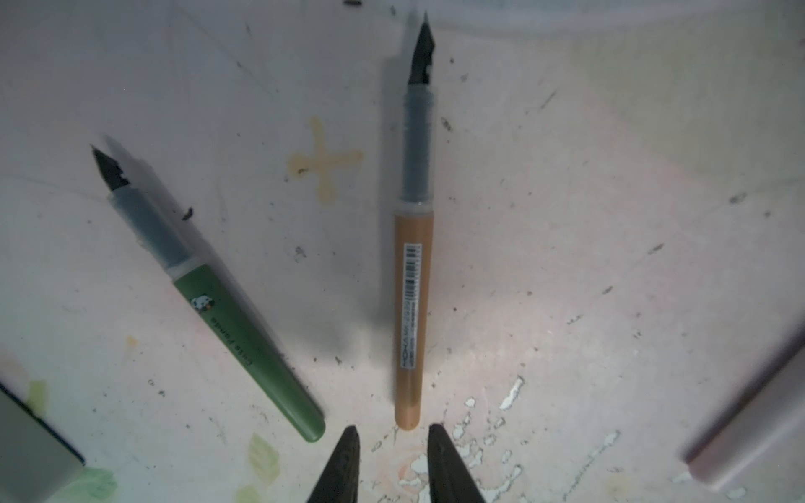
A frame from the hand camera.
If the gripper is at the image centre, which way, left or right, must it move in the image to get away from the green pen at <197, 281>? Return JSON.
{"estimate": "right"}

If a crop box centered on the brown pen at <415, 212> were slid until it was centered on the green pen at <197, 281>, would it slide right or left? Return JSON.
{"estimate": "left"}

